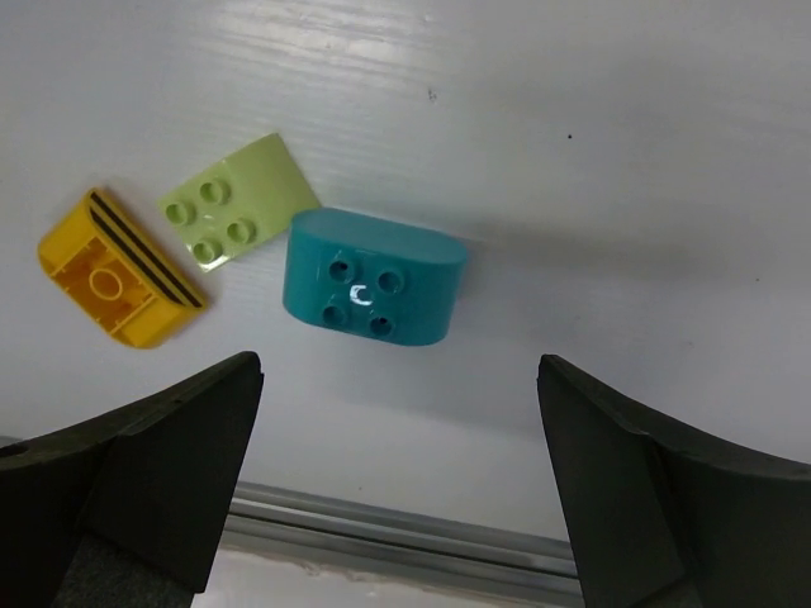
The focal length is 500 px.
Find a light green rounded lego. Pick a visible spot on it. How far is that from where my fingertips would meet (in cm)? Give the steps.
Where the fingertips would meet: pixel (397, 364), depth ≈ 14.9 cm
Light green rounded lego: pixel (243, 202), depth ≈ 17.3 cm
Ahead = object depth - fingertip depth = 17.3 - 14.9 = 2.4 cm
Right of the fingertips ≈ -5.4 cm
Down from the fingertips ≈ -5.3 cm
Total distance = sqrt(ahead^2 + right^2 + down^2) = sqrt(2.4^2 + (-5.4)^2 + (-5.3)^2) = 7.9 cm
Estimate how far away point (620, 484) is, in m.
0.088
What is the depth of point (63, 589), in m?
0.071
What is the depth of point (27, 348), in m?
0.230
